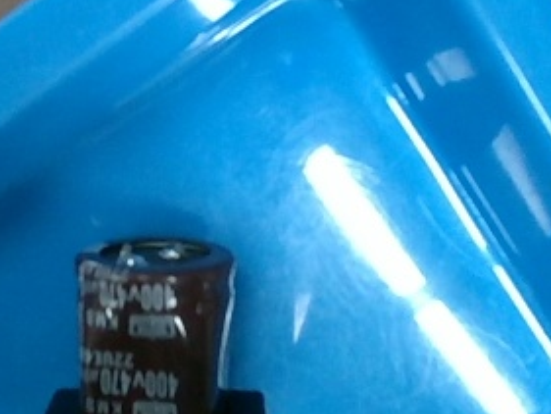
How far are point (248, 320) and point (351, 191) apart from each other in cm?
3.4

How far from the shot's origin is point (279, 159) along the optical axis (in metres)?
0.15

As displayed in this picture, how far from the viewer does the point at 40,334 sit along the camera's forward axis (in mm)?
151

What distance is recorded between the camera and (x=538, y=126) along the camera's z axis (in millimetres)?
129

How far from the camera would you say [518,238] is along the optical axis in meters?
0.16

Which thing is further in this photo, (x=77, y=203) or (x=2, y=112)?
(x=77, y=203)

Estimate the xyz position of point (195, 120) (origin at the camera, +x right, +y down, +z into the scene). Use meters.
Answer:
(-0.016, -0.017, 0.147)

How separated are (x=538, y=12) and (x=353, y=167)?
0.05m

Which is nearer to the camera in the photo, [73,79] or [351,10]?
[73,79]

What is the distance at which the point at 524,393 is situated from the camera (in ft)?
0.56

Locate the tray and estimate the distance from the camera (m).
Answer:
(493,71), 0.128 m

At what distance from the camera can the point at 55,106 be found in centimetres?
12.2

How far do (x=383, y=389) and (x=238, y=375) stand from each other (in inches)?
1.23

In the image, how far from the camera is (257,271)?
0.509ft

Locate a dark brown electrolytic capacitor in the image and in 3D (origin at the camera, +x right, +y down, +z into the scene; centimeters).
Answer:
(153,373), at (-2.1, 2.9, 13.1)

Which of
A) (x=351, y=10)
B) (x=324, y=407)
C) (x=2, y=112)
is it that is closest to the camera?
(x=2, y=112)

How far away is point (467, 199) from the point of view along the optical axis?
0.518 feet

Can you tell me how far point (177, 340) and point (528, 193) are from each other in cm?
6.9

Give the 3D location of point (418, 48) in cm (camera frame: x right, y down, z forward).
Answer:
(2.6, -2.9, 14.1)
